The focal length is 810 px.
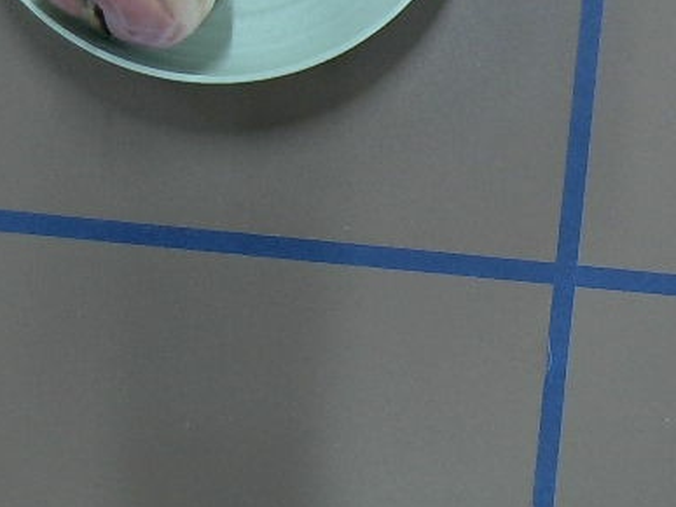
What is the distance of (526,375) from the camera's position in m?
0.368

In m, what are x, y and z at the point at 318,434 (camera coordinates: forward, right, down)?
(0.373, -0.009, 0.084)

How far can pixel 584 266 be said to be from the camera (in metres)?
0.369

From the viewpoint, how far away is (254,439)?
0.375 m

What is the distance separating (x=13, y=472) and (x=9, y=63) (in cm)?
18.8

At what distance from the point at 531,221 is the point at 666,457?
0.128 meters

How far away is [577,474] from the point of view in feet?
1.197

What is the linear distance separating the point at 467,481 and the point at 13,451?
211mm

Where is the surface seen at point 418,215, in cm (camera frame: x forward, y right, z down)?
(37.5, 3.7, -1.7)

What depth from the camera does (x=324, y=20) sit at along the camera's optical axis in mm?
365

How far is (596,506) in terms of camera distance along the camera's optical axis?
0.363 meters

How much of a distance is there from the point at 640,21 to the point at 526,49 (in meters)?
0.055

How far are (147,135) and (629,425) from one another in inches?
10.29

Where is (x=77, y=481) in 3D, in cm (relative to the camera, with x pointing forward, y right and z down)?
(37.8, -12.0, 10.6)

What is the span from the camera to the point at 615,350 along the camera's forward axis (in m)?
0.366

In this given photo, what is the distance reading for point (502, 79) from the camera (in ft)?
1.233

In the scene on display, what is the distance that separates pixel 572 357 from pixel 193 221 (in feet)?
0.614

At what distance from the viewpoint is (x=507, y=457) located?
367mm
